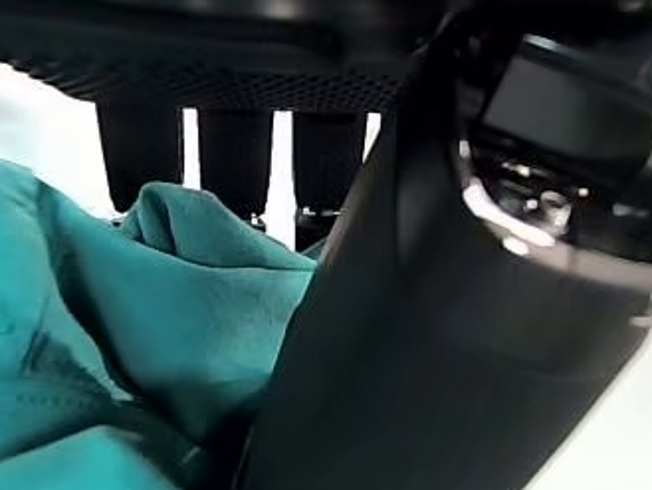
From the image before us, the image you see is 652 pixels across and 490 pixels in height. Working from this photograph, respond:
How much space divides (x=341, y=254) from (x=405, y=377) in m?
0.02

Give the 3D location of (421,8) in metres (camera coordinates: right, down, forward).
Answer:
(0.011, -0.027, 0.069)

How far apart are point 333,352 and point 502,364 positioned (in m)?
0.02

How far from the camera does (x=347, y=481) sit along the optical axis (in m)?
0.09

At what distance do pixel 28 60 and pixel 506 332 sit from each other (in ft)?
0.24

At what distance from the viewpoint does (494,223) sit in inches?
2.70

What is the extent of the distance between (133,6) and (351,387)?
57 millimetres

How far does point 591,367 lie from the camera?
0.255 feet

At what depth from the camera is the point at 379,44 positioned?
0.08m

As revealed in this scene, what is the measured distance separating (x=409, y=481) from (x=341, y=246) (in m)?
0.04

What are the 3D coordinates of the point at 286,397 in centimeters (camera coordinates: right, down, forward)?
(-0.6, 2.4, 9.7)

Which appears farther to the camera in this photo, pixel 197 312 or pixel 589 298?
pixel 197 312

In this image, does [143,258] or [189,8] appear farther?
[143,258]

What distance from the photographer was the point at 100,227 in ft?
0.38

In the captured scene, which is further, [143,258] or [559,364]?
[143,258]

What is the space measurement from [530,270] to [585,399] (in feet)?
0.08

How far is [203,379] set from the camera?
11.0 centimetres

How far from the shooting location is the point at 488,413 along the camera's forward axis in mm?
81

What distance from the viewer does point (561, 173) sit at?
76 mm

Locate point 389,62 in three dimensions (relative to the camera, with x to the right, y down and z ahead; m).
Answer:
(0.009, -0.025, 0.082)

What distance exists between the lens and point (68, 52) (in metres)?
0.08
